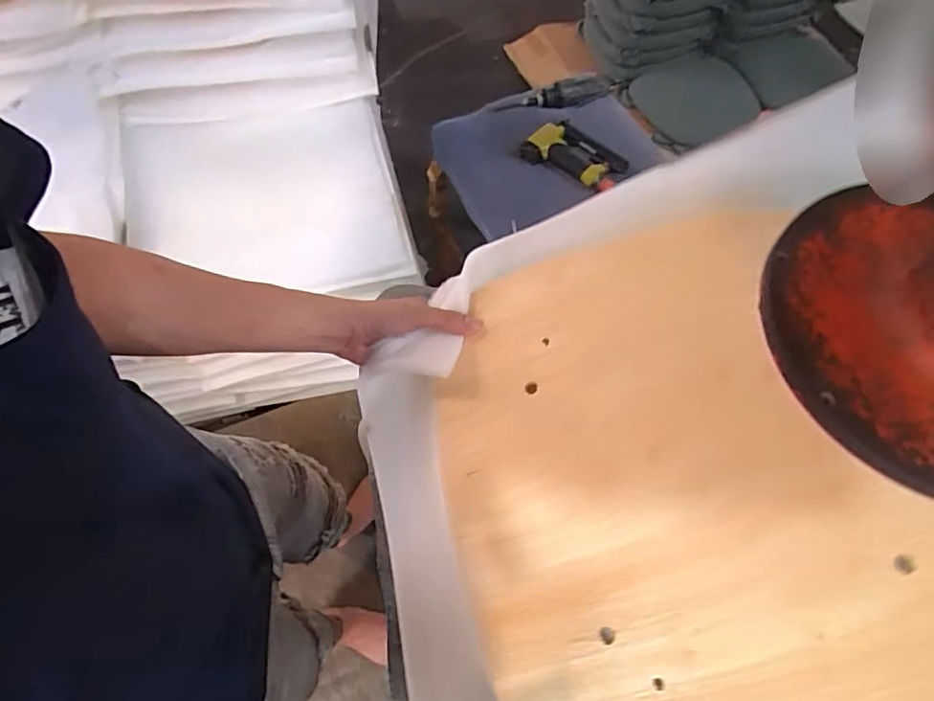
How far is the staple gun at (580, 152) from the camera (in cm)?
118.2
